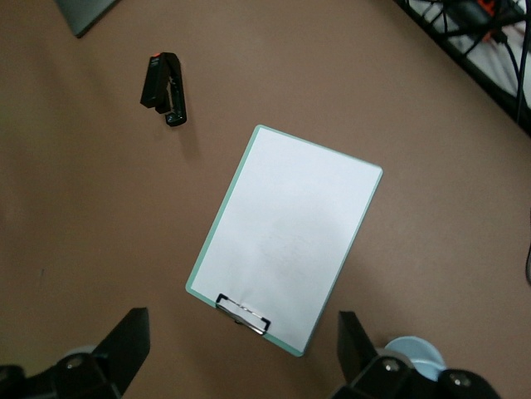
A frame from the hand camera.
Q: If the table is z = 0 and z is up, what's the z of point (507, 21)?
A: It's 3.3cm up.
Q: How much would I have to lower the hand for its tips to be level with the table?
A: I'd estimate 33.9cm.
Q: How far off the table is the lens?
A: It's 49.9cm up.
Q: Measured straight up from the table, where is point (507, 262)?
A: Its height is 0.0cm.
